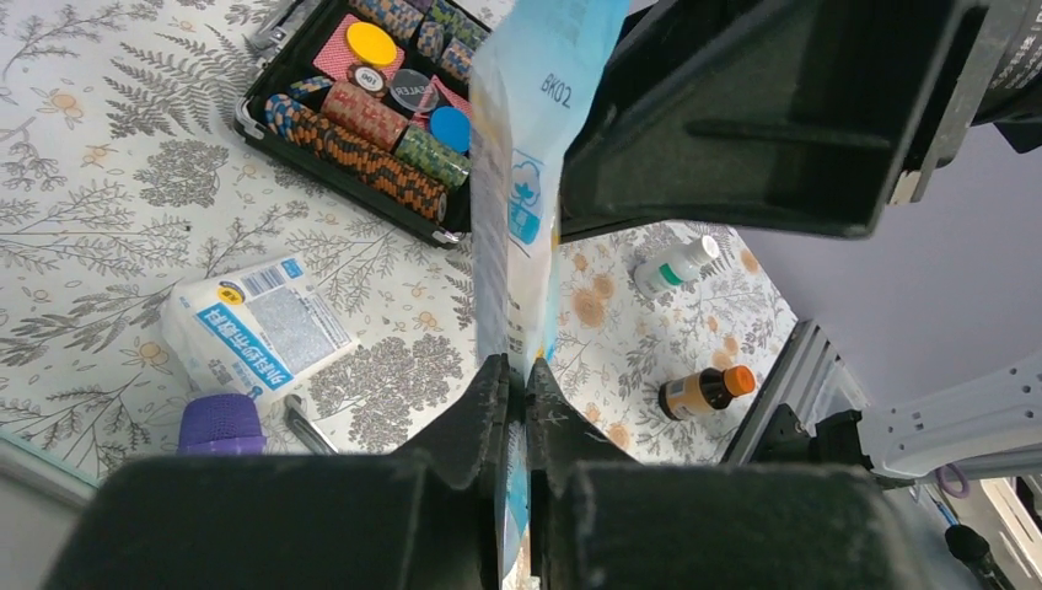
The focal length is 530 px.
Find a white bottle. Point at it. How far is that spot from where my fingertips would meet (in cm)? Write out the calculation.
Where the fingertips would meet: pixel (515, 367), depth ≈ 14.9 cm
White bottle: pixel (671, 269), depth ≈ 60.0 cm
Forward = object depth − fingertip depth = 60.0 − 14.9 = 45.1 cm
Right of the fingertips ≈ 17.0 cm
Down from the fingertips ≈ -5.4 cm
Distance = √(forward² + right² + down²) = √(45.1² + 17.0² + (-5.4)²) = 48.5 cm
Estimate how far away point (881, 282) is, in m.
0.767
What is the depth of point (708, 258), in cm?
58.1
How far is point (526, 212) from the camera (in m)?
0.117
